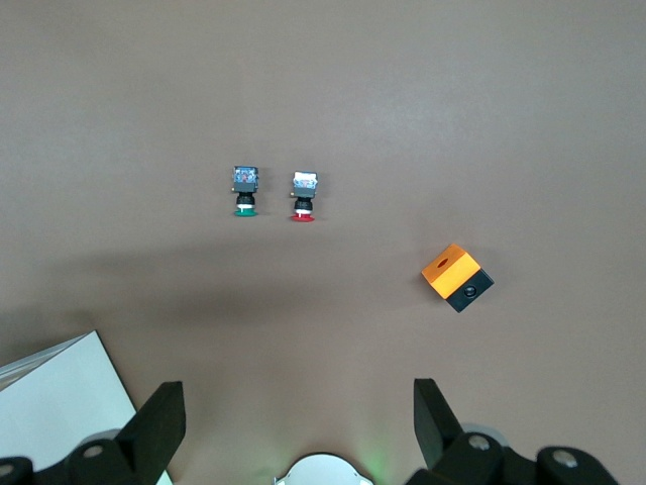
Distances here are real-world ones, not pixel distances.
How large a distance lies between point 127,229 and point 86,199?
0.280 feet

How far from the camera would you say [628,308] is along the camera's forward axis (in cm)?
65.6

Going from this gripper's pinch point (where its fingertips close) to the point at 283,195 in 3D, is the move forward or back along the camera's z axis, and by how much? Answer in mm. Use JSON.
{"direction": "forward", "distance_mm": 481}

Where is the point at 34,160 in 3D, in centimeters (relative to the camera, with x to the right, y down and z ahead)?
(-48.8, -14.1, 65.0)

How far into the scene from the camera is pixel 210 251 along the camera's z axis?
66.8cm

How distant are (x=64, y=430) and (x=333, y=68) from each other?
67.3cm

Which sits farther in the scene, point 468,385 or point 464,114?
point 468,385

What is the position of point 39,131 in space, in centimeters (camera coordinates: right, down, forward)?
(-47.3, -18.6, 64.1)

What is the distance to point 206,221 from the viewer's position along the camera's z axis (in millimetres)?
659

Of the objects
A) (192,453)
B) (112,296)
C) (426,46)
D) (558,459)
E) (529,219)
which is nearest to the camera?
(558,459)

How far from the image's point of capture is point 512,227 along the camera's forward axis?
639 mm

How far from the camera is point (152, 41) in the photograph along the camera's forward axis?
607mm

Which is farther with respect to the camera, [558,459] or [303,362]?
[303,362]

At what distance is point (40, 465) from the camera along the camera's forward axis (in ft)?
1.685

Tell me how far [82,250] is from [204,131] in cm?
30.3

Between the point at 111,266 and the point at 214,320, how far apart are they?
0.668 ft

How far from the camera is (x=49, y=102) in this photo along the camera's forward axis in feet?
2.071

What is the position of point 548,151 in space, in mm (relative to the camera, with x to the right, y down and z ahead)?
(353, -147, 613)

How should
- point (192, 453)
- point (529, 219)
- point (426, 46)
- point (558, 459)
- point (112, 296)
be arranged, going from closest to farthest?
point (558, 459) < point (426, 46) < point (529, 219) < point (112, 296) < point (192, 453)

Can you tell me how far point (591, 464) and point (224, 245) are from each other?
620 millimetres

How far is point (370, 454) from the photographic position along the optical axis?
0.734 m

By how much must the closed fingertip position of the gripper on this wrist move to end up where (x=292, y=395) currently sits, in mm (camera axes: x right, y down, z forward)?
(-50, 219, 553)

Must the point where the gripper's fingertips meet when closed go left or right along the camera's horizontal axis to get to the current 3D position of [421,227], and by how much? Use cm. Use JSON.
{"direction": "right", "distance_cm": 17.0}

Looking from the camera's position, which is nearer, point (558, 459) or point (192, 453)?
point (558, 459)

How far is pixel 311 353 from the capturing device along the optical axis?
0.698 meters

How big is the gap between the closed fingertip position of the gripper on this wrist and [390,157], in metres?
0.516

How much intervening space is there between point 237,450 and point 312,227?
45.6 centimetres
